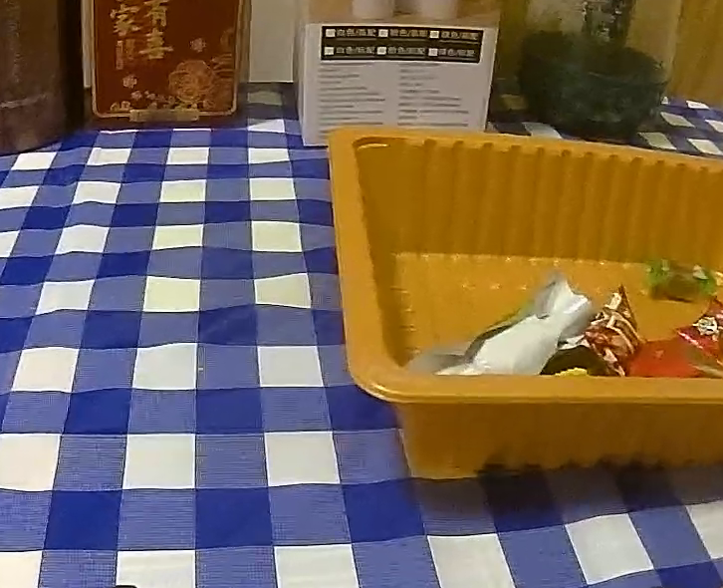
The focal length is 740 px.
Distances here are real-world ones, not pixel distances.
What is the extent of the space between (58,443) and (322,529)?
0.113 m

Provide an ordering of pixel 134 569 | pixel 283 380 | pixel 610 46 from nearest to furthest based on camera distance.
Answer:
pixel 134 569, pixel 283 380, pixel 610 46

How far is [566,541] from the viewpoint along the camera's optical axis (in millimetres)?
260

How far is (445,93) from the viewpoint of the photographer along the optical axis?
521 millimetres

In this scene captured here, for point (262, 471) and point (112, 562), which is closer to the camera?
point (112, 562)

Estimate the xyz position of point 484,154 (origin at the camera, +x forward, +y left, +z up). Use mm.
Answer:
(399, -66, 77)

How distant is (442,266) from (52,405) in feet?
0.714

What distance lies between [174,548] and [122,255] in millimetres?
195

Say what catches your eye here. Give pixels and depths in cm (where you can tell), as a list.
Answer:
- glass jar (602, 31)
- brown tin (7, 31): 44.4 cm
- white box (403, 1): 47.5 cm
- silver packet (530, 336): 31.9 cm

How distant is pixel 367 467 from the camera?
11.18 inches

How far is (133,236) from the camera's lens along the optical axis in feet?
1.336

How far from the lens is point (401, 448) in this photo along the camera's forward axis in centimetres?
29.4

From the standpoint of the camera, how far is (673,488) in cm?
28.3

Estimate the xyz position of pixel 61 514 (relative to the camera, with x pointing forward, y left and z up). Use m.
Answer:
(0.247, 0.111, -0.077)

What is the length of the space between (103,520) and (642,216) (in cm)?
33.4

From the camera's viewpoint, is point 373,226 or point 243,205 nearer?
point 373,226

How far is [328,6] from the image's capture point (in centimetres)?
47.2

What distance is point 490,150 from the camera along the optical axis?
399mm
